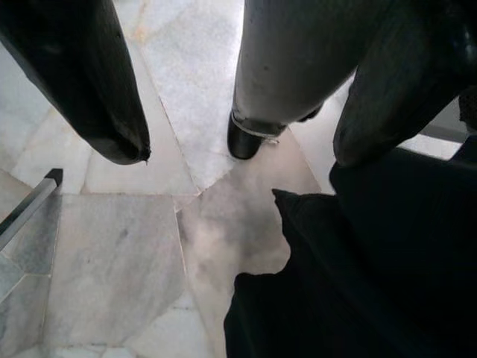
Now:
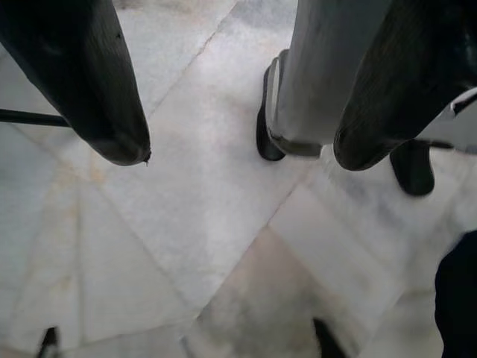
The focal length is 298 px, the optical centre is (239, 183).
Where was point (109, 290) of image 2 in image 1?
hidden
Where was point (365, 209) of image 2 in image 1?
hidden
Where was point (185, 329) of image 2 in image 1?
[184, 203]
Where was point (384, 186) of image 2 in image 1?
hidden
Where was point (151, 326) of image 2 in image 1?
[153, 191]
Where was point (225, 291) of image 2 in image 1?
[231, 178]
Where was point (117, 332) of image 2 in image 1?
[119, 188]
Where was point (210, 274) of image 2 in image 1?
[221, 159]
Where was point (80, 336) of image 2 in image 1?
[84, 183]
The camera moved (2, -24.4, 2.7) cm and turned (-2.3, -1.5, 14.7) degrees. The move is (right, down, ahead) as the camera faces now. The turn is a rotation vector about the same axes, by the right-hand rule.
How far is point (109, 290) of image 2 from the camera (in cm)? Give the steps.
Same point in image 1: hidden, so can't triangulate
Depth ~ 57.3 cm
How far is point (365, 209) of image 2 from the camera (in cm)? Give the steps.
Same point in image 1: hidden, so can't triangulate
Depth ~ 58.9 cm
